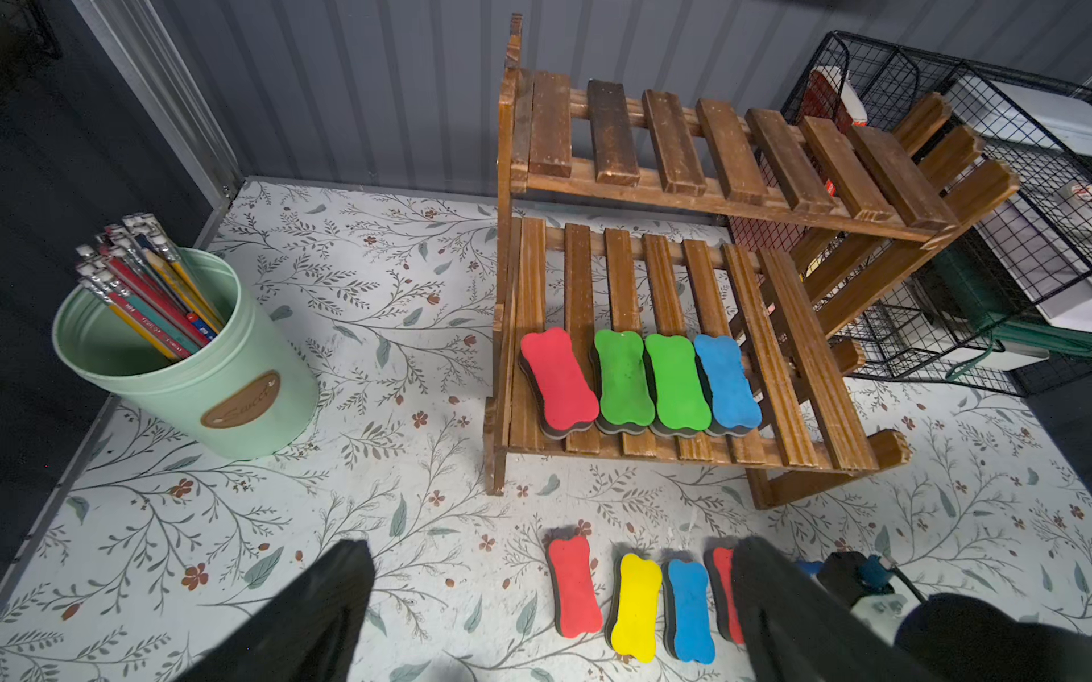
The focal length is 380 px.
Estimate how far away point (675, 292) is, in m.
0.341
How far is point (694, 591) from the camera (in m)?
0.342
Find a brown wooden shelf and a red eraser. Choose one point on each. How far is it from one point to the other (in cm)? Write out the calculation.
Brown wooden shelf: pixel (679, 260), depth ≈ 37.4 cm
Red eraser: pixel (558, 381), depth ≈ 26.0 cm
Difference across the image ≈ 15.7 cm
Depth difference = 37.4 - 26.0 = 11.4 cm
Total distance = √(difference across the image² + depth difference²) = √(15.7² + 11.4²) = 19.4 cm
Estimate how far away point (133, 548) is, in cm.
31.6
